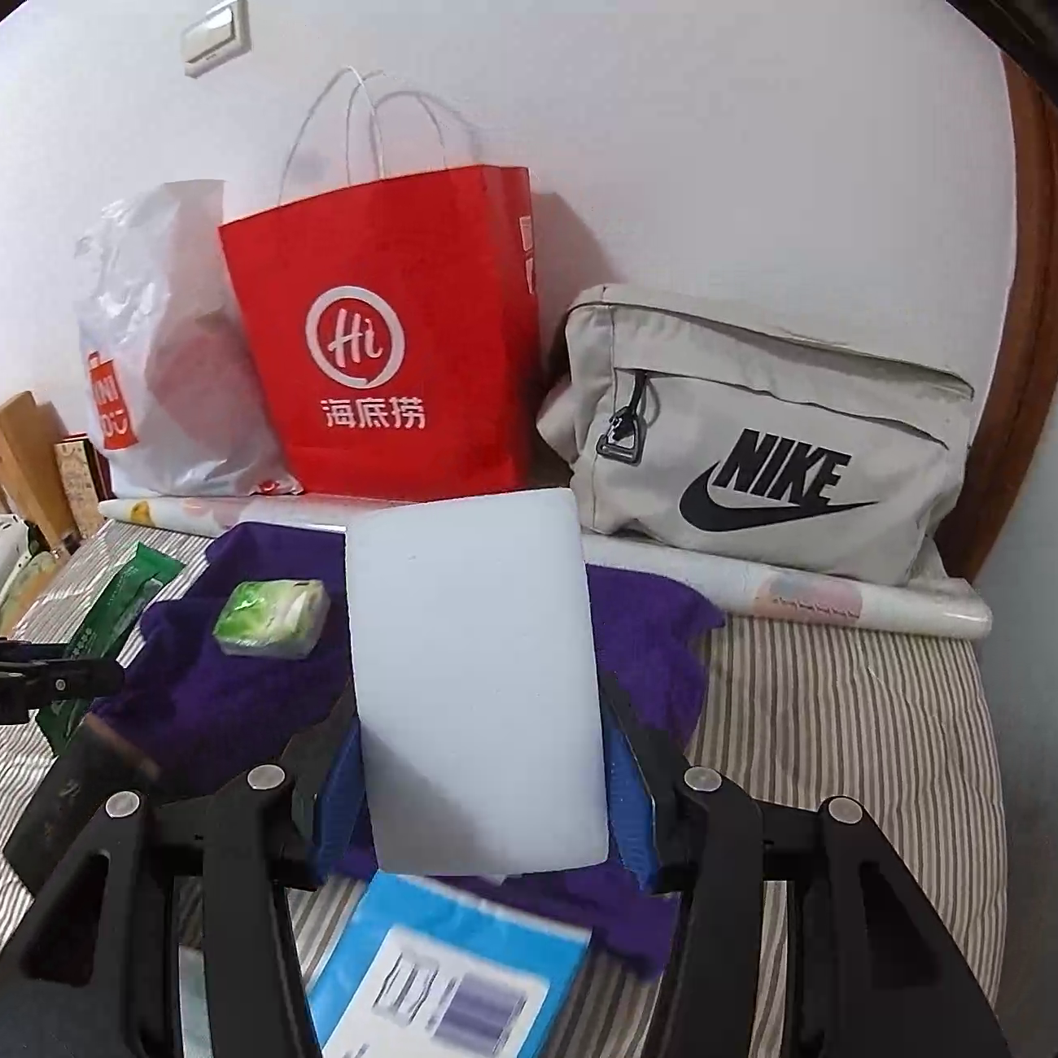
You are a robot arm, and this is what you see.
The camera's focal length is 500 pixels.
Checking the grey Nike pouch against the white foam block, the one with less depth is the white foam block.
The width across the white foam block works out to 5.1 cm.
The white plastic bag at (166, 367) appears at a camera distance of 35.5 cm.
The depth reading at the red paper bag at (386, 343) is 34.0 cm.
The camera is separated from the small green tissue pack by 31.6 cm.
